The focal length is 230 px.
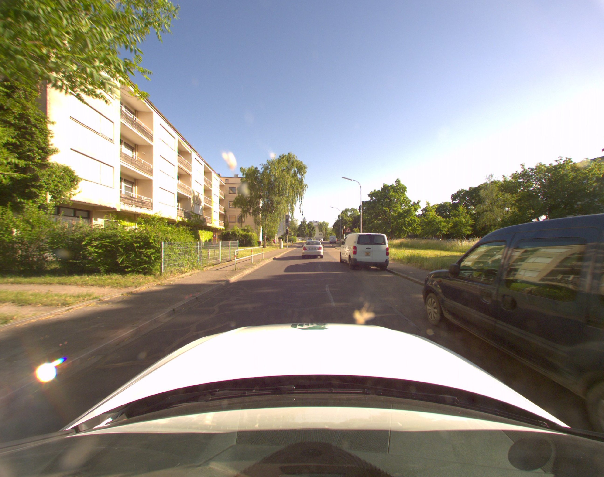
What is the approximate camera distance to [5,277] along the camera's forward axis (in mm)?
7123

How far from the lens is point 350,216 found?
7833cm

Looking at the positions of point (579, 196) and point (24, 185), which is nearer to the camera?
point (24, 185)

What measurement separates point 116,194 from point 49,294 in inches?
457

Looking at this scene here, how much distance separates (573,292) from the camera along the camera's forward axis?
6.08 feet

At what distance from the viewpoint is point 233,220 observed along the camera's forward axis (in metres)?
44.2

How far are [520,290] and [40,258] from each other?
13.1 meters

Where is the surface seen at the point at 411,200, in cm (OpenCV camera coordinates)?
(2173, -735, 4647)

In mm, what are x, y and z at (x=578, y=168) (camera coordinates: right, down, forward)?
(31970, -7991, 26500)

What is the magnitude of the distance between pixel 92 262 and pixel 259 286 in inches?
229

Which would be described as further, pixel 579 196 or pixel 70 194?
pixel 579 196

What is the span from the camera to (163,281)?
7654mm

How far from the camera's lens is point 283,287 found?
7240mm

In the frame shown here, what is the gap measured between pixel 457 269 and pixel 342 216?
71828 mm

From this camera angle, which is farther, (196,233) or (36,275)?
(196,233)

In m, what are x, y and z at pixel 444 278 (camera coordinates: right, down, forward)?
(2.25, 0.66, 3.68)

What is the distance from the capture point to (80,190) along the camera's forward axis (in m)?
11.8

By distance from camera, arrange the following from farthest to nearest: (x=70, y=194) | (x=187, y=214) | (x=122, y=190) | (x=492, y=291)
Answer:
(x=187, y=214), (x=122, y=190), (x=70, y=194), (x=492, y=291)

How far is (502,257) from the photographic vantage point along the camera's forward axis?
2573mm

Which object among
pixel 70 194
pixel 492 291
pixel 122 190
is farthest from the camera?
pixel 122 190

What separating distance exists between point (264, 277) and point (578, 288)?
327 inches

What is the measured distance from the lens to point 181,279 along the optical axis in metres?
8.14

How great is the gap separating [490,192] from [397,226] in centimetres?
2145
